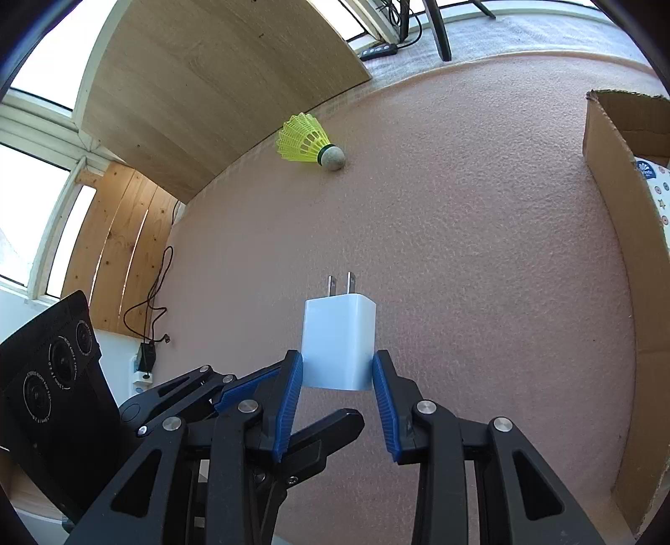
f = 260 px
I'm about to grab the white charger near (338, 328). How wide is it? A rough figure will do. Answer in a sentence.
The white charger near (338, 328) has a width of 36 mm.
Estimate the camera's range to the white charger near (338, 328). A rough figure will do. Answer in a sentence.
The image puts the white charger near (338, 328) at a depth of 122 mm.
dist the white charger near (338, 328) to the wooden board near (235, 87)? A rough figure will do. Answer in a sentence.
From the white charger near (338, 328) to the wooden board near (235, 87) it is 413 mm.
